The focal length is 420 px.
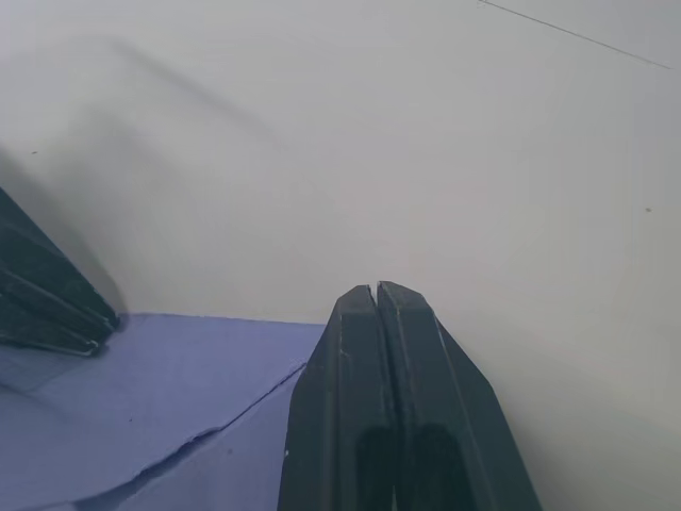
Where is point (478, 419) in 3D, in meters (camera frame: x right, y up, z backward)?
(0.020, -0.024, -0.060)

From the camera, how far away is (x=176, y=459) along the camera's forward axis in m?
0.084

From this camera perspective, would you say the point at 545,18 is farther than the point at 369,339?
Yes

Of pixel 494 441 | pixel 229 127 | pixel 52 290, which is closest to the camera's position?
pixel 494 441

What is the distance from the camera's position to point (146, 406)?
93 mm

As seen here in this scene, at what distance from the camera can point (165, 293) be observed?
10.5 centimetres

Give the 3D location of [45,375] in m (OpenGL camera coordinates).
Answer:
(-0.071, -0.030, -0.099)

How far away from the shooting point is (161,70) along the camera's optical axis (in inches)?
6.24

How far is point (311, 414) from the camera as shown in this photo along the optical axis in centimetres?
6.1

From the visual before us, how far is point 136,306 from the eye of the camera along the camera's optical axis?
104 millimetres

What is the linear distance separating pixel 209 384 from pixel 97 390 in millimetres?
28

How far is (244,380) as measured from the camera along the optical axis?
93 millimetres

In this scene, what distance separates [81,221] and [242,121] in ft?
0.193

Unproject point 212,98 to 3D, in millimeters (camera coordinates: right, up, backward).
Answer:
(-46, 55, -149)

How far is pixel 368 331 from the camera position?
0.234 feet

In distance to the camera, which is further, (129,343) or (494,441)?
(129,343)

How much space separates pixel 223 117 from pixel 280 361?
9.0 centimetres

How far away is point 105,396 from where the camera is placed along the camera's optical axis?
96mm

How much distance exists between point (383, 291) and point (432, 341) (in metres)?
0.018

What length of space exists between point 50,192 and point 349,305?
0.106 meters

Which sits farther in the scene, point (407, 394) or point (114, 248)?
point (114, 248)

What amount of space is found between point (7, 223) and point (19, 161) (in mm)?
59

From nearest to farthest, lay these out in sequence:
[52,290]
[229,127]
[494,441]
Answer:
[494,441] → [52,290] → [229,127]
